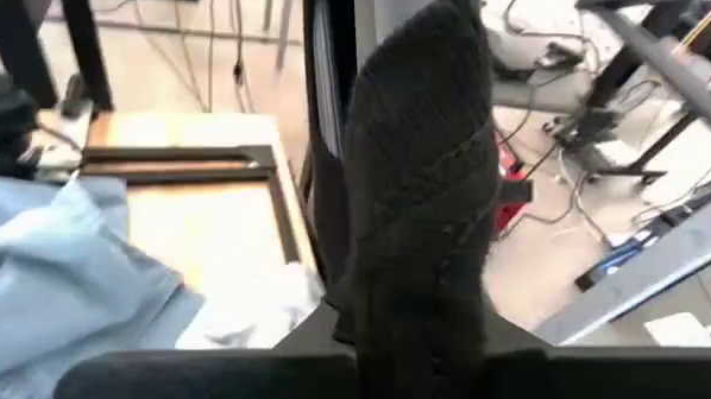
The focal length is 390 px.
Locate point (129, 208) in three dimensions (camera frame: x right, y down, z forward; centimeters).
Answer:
(-34.2, 1.4, 57.3)

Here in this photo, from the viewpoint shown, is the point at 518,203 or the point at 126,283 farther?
the point at 518,203

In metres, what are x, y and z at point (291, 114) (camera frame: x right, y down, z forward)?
(-0.365, -0.487, 2.204)

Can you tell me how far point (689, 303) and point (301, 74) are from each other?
254.0 cm

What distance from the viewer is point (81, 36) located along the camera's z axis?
3.983 feet

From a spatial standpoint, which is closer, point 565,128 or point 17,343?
point 17,343

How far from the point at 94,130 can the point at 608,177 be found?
114.80 inches

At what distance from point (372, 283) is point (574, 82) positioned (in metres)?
0.97

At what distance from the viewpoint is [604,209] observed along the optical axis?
7.632 ft

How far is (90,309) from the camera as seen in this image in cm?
40.8

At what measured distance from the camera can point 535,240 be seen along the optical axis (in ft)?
6.54

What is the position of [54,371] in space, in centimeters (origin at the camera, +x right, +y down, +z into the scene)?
(-30.7, 17.5, 38.2)

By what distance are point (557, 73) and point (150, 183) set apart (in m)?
0.86

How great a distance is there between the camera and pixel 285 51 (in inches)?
104.35

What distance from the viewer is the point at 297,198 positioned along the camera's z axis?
66.6 cm

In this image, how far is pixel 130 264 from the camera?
0.45 meters

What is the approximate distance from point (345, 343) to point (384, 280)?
11mm

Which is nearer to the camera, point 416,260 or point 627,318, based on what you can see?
point 416,260

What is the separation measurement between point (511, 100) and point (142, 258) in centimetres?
73.2

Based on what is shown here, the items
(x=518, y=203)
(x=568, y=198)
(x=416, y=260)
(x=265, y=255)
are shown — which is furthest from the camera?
(x=568, y=198)

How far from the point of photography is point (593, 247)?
207.0 centimetres

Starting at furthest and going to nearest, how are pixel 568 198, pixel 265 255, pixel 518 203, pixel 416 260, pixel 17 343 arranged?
1. pixel 568 198
2. pixel 518 203
3. pixel 265 255
4. pixel 17 343
5. pixel 416 260

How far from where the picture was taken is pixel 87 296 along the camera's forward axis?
409 mm
